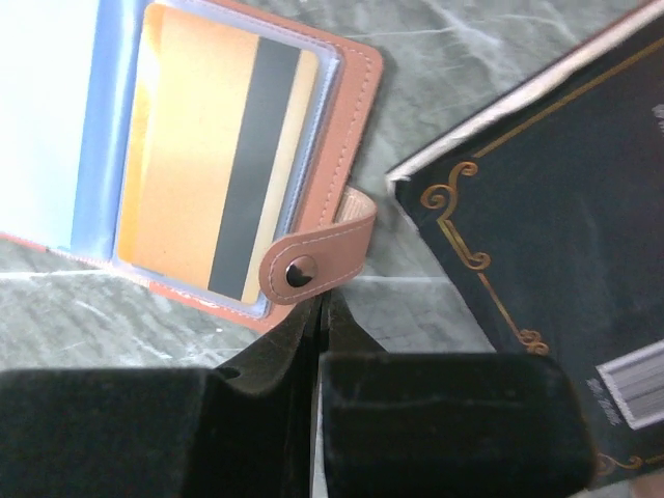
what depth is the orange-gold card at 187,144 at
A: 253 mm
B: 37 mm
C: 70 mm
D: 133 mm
D
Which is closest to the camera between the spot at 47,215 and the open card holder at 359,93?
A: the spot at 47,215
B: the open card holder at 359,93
B
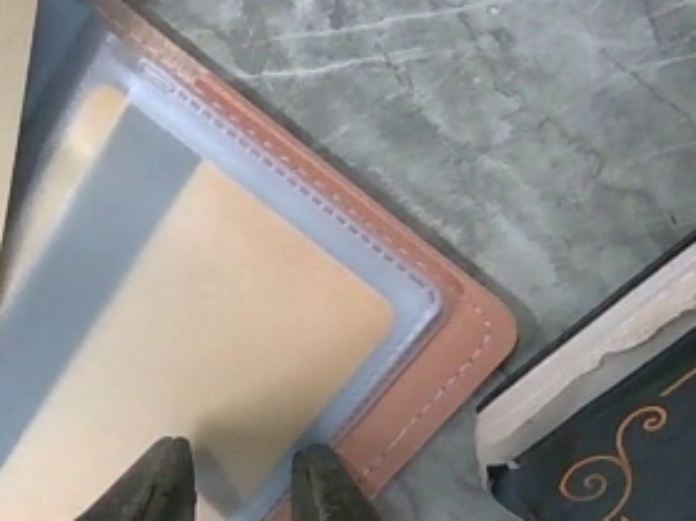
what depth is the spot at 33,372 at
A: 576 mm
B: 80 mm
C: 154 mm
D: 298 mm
C
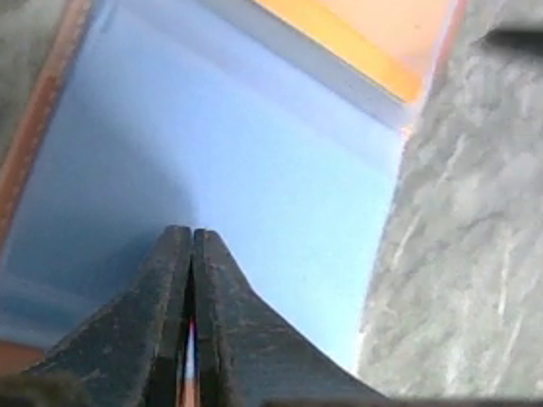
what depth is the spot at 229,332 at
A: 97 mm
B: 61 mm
A
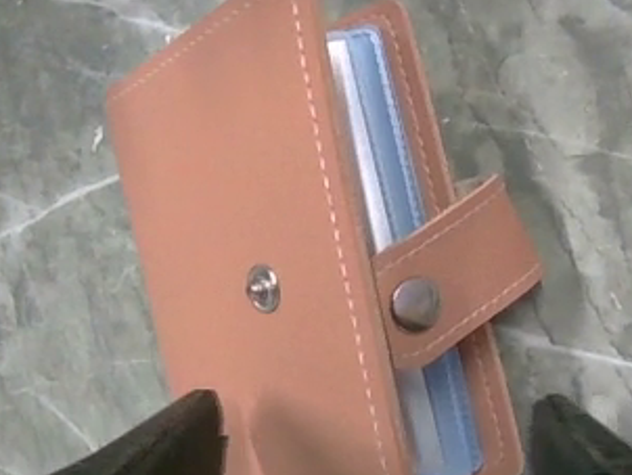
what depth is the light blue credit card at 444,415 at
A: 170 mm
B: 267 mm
A
